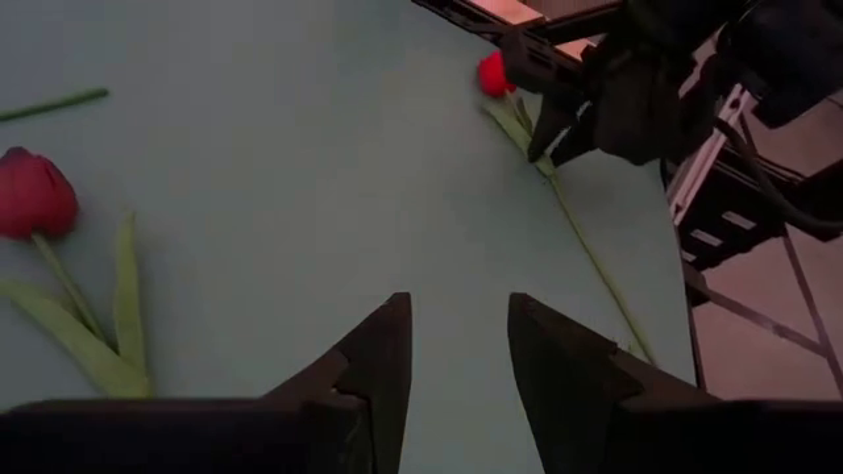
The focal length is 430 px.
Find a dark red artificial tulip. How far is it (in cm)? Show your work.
Pixel: (490, 86)
Edge pixels: (485, 58), (502, 96)
Span in the image = √((502 − 485)² + (96 − 58)²) = 42 px
Real span ≈ 4.1 cm
Distance = focal length × real span ÷ span in the image = 430 × 4.1 ÷ 42 = 42.0 cm
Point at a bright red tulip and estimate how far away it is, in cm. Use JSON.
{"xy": [40, 206], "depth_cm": 20.6}
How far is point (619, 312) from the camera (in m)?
0.345
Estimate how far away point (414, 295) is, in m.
0.285
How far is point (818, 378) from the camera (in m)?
1.669
